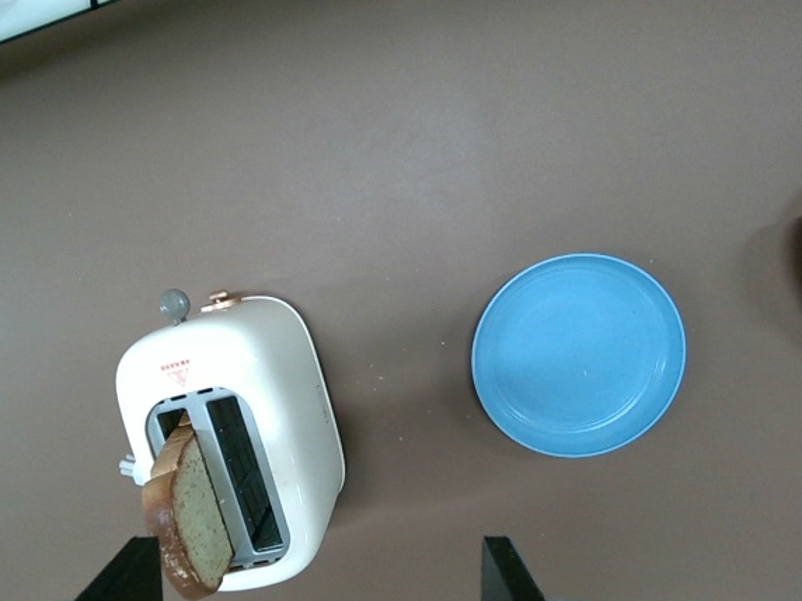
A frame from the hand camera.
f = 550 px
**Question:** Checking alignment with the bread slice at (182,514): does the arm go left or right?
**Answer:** left

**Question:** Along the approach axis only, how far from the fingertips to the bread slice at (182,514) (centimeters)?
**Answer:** 19.7 centimeters

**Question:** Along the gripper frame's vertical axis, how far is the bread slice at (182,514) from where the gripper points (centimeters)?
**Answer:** down 7.2 centimeters

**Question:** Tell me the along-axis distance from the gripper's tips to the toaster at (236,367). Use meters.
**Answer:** 0.244 meters

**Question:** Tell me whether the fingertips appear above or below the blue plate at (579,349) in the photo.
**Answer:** below

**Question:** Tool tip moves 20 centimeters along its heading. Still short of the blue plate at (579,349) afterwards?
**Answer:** yep

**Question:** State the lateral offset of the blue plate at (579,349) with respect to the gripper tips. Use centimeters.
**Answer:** right 22.7 centimeters

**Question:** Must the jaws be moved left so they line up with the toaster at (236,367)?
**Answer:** yep

